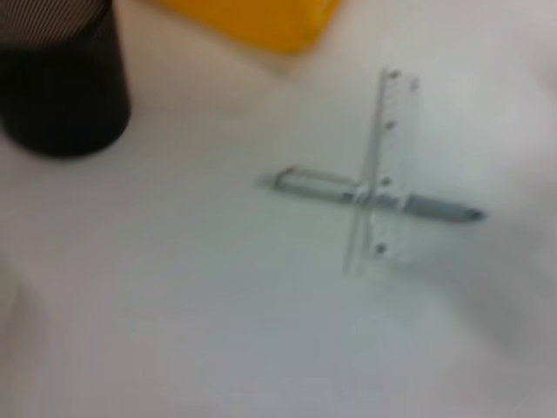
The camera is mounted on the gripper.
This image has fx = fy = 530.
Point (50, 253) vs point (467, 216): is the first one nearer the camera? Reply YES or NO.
YES

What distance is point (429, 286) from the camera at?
Roughly 0.329m.

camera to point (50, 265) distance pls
It's 0.296m away.

